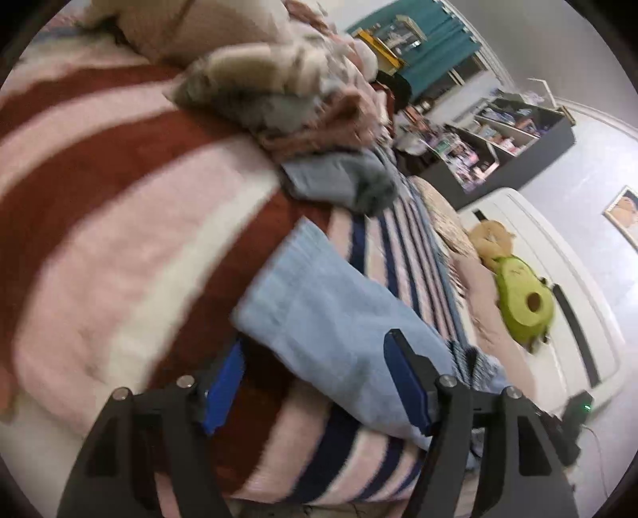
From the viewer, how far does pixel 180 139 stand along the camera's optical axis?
17.0 centimetres

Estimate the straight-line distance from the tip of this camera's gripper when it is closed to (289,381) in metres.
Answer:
0.037

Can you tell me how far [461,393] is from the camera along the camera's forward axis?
0.066m

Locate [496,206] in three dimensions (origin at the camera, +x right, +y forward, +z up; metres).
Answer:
(1.215, 1.295, 0.419)

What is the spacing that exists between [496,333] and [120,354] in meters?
0.819

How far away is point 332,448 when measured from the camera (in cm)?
12.9

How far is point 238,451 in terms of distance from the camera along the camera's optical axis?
0.096 meters

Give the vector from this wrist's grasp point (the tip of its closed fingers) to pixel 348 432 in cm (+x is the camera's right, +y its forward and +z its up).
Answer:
(2.2, 1.2, -8.0)

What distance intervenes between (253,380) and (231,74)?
0.263m

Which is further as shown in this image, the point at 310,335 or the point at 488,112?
the point at 488,112

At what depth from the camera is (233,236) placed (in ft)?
0.544

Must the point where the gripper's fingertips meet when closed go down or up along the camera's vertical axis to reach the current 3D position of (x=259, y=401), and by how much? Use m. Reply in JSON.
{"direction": "down", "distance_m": 0.037}

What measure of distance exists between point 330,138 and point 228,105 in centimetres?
13.2

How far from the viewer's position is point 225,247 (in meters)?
0.155

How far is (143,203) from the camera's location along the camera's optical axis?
0.395 feet

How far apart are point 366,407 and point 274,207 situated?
182mm

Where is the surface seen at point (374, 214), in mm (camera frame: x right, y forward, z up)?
(90, 370, 83)

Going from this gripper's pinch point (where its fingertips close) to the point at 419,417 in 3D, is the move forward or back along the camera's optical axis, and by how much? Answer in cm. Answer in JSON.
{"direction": "back", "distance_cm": 6.1}

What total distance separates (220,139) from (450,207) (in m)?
1.589

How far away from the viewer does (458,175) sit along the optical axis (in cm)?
144.8

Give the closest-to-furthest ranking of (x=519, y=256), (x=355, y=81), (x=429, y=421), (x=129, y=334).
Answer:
(x=429, y=421) → (x=129, y=334) → (x=355, y=81) → (x=519, y=256)

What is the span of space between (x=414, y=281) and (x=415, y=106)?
9.841 feet

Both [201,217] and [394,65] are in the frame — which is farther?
[394,65]

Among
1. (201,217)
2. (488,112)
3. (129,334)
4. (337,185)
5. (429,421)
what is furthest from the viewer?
(488,112)

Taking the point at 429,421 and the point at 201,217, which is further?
the point at 201,217

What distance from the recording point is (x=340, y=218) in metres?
0.314

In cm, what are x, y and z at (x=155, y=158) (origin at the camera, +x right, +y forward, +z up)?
(-12.1, 14.1, 8.2)
